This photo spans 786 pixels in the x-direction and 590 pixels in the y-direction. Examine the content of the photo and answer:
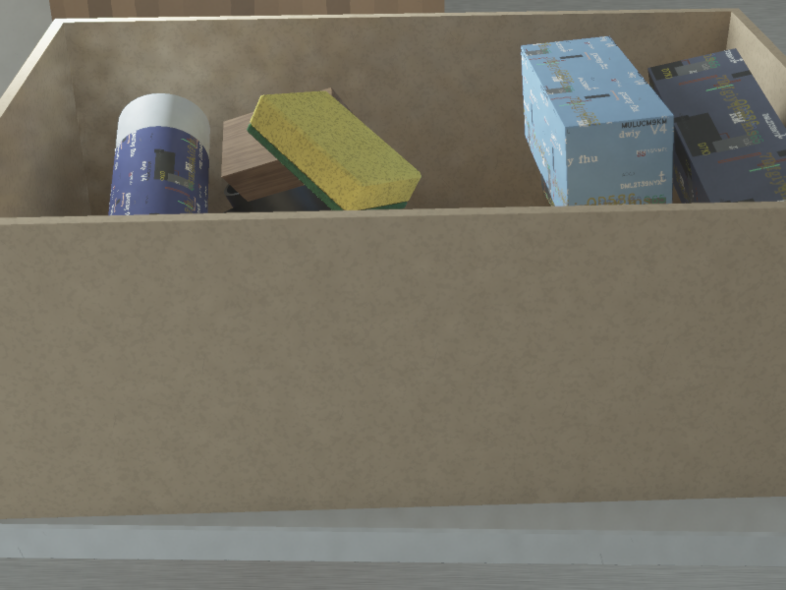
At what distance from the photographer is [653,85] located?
0.906m

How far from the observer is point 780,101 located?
3.068ft

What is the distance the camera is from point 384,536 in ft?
2.609

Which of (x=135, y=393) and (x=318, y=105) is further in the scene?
(x=318, y=105)

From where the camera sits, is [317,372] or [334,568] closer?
[317,372]

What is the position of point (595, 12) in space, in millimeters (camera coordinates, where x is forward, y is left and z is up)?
(1049, -178, 248)

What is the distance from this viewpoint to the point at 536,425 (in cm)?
78.2

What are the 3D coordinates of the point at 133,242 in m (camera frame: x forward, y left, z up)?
(0.704, 0.153, 0.031)

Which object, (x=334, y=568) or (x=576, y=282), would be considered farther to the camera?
(x=334, y=568)

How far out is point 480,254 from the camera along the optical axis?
2.352 ft

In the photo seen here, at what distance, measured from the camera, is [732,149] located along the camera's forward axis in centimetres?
80.7

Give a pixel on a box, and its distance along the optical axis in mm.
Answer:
[595,125], 766 mm

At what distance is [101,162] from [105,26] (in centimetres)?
12.9

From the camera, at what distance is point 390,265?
71.8 centimetres

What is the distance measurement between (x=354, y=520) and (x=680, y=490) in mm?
223

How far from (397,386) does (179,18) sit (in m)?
0.449

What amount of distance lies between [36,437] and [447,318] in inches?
10.88

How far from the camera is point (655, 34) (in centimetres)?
105.8
